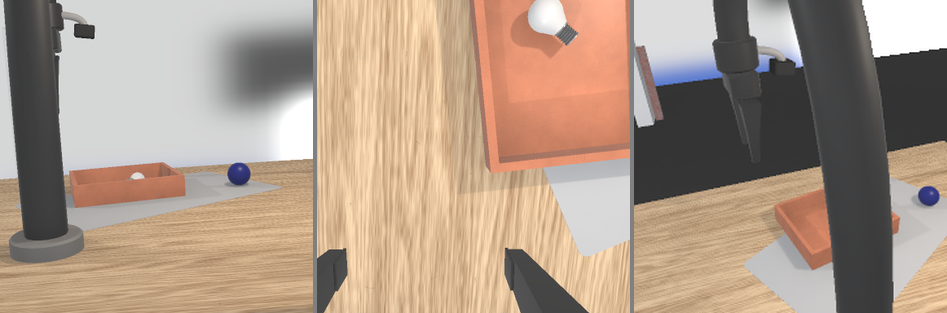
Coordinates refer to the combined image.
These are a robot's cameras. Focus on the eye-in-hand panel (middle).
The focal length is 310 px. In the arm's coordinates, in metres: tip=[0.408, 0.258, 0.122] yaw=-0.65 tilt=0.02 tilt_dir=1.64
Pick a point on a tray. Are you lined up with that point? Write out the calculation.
Tray: at (564, 84)
Spot straight below the gripper: (436, 190)
Offset right in the picture ≈ 0.116 m
Offset up in the picture ≈ 0.100 m
Picture right, in the arm's axes = (cos(yaw), sin(yaw)) = (cos(-0.65), sin(-0.65)) = (0.796, -0.605)
Picture up, in the arm's axes = (-sin(yaw), cos(yaw)) = (0.605, 0.796)
Move = offset right · picture right + offset up · picture up = 0.116 · (0.796, -0.605) + 0.100 · (0.605, 0.796) = (0.153, 0.009) m
Target = tip + move = (0.408, 0.258) + (0.153, 0.009) = (0.561, 0.267) m
Distance to move = √(0.153² + 0.009²) = 0.153 m
Lined up (within 0.02 m)? 0.153 ≥ 0.02, so no
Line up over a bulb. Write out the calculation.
Bulb: at (551, 20)
Spot straight below the gripper: (436, 190)
Offset right in the picture ≈ 0.094 m
Offset up in the picture ≈ 0.147 m
Picture right, in the arm's axes = (cos(yaw), sin(yaw)) = (cos(-0.65), sin(-0.65)) = (0.796, -0.605)
Picture up, in the arm's axes = (-sin(yaw), cos(yaw)) = (0.605, 0.796)
Move = offset right · picture right + offset up · picture up = 0.094 · (0.796, -0.605) + 0.147 · (0.605, 0.796) = (0.164, 0.060) m
Target = tip + move = (0.408, 0.258) + (0.164, 0.060) = (0.572, 0.318) m
Distance to move = √(0.164² + 0.060²) = 0.175 m
Lined up to begin with (within 0.02 m)? 0.175 ≥ 0.02, so no
